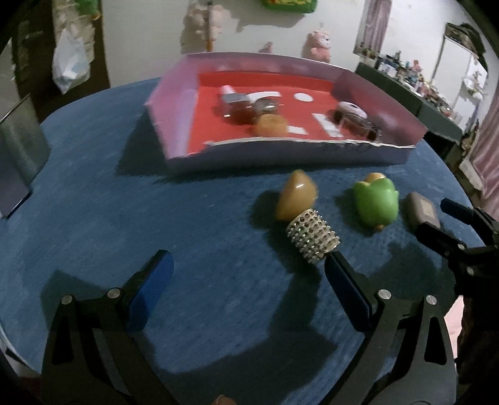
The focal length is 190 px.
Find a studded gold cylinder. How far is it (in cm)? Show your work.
Position in the image: (311, 234)
Endpoints: (297, 247), (327, 223)
Span in pixels = sqrt((327 - 297)^2 + (247 - 223)^2) = 38 px
True span ≈ 2.4 cm
Distance from the camera = focal length * true span / span in pixels = 190 * 2.4 / 38 = 12.0 cm
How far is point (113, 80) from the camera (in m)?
0.869
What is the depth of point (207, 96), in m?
0.260
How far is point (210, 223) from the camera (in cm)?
13.1
